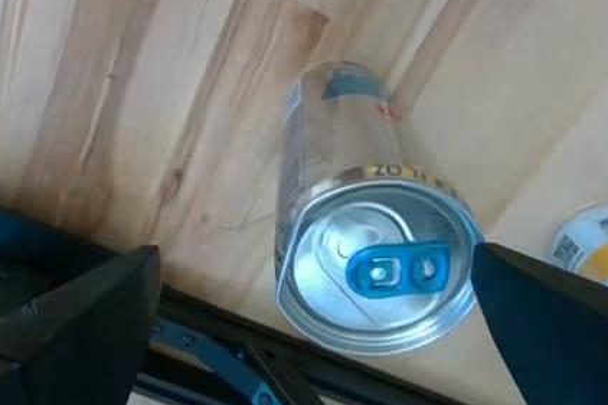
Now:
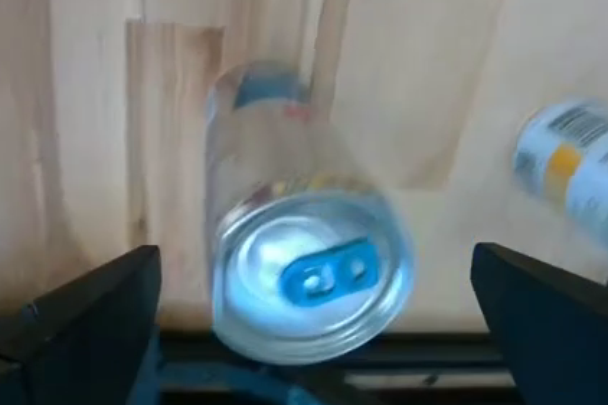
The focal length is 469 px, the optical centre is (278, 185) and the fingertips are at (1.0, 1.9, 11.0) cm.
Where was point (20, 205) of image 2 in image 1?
[77, 113]
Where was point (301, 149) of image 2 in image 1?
[394, 145]
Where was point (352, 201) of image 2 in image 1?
[437, 201]
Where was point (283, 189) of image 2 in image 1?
[375, 173]
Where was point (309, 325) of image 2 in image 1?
[361, 316]
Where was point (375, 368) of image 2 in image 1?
[347, 397]
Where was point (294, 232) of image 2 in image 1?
[375, 218]
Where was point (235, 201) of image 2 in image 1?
[323, 168]
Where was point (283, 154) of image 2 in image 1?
[376, 144]
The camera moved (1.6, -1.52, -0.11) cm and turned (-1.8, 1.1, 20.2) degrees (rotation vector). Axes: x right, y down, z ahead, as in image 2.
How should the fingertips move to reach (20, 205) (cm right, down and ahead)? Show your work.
Match in image 1: (77, 113)
Lens distortion: small
Corrected for the turn = (77, 113) rotated by (1.8, -1.1, -20.2) degrees = (51, 174)
Disparity in x = 51 - 20 = 31 px
Pixels from centre = 51 - 278 = -227 px
Depth = (focal length · move right - pixels from centre · move ahead) / disparity = (469 · 1.6 - (-227) · (-0.11)) / 31 = (750.4 - 24.97) / 31 = 725.43 / 31 = 23.4 cm
Right of the camera = (x - centre x) · depth / focal length = (20 - 278) · 23.4 / 469 = -12.9 cm
Down from the camera = (y - centre y) · depth / focal length = (205 - 185) · 23.4 / 469 = 1.0 cm
Offset = (right, down, depth) - fingertips = (-12.9, 1.0, 23.4) - (1.0, 1.9, 11.0) = (-13.9, -0.9, 12.4) cm
Between the fingers? no
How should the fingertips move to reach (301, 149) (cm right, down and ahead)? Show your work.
Match in image 1: (394, 145)
Lens distortion: small
Corrected for the turn = (394, 145) rotated by (1.8, -1.1, -20.2) degrees = (362, 95)
Disparity in x = 362 - 301 = 61 px
Pixels from centre = 362 - 278 = 84 px
Depth = (focal length · move right - pixels from centre · move ahead) / disparity = (469 · 1.6 - 84 · (-0.11)) / 61 = (750.4 - (-9.24)) / 61 = 759.64 / 61 = 12.5 cm
Right of the camera = (x - centre x) · depth / focal length = (301 - 278) · 12.5 / 469 = 0.6 cm
Down from the camera = (y - centre y) · depth / focal length = (149 - 185) · 12.5 / 469 = -1.0 cm
Offset = (right, down, depth) - fingertips = (0.6, -1.0, 12.5) - (1.0, 1.9, 11.0) = (-0.4, -2.9, 1.5) cm
Between the fingers? no
